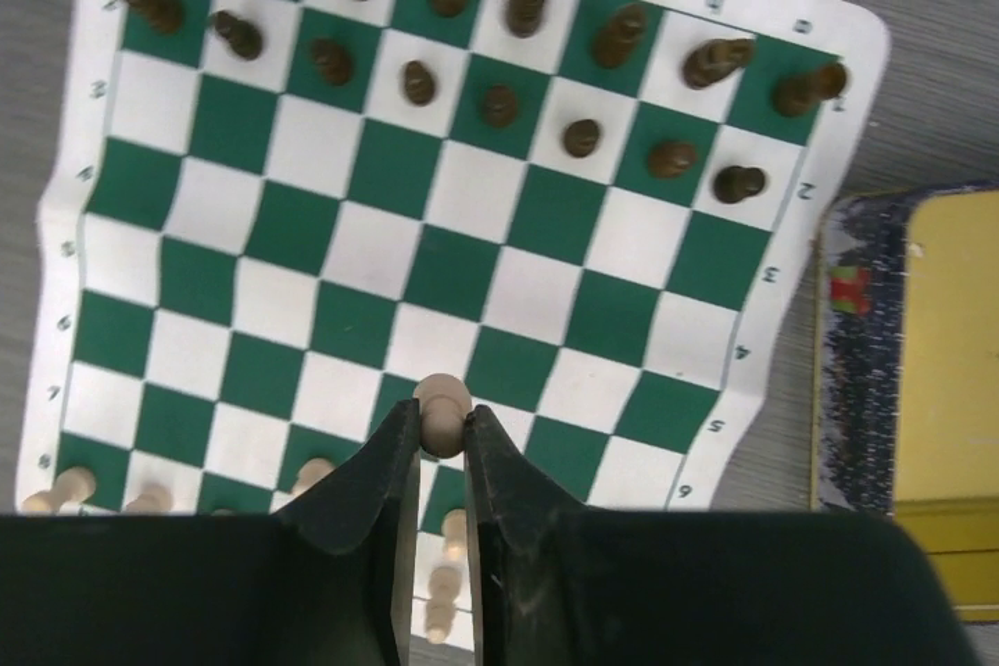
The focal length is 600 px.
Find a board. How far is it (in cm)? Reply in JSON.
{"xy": [318, 243], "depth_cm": 27.1}
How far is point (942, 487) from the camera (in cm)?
27.9
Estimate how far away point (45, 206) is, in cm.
27.3
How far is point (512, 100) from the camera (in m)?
0.247
